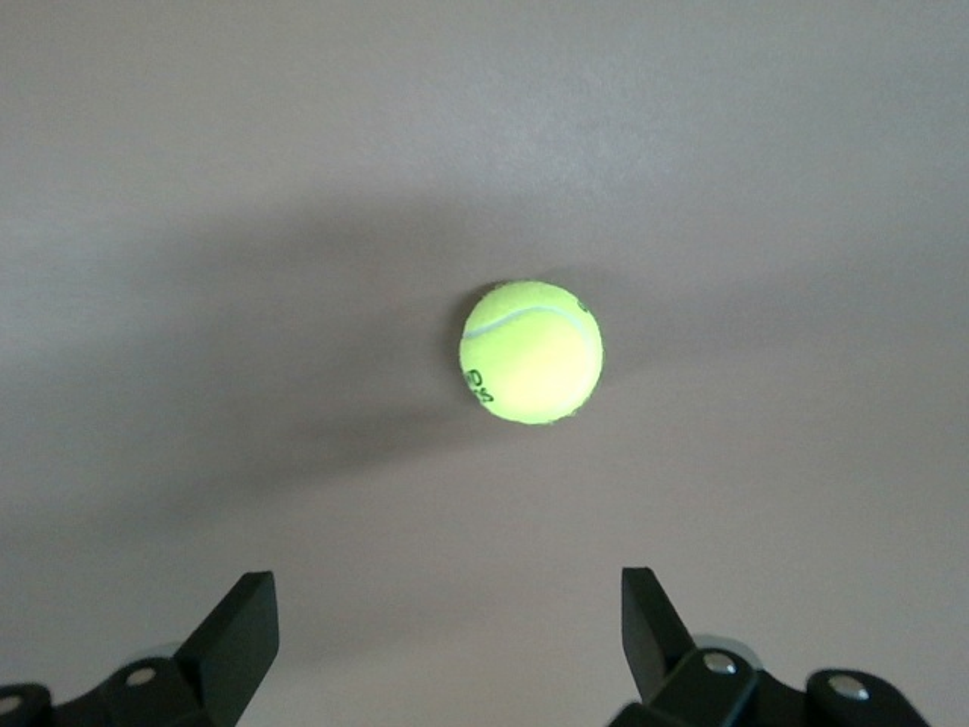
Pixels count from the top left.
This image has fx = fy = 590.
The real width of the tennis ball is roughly 64 millimetres.
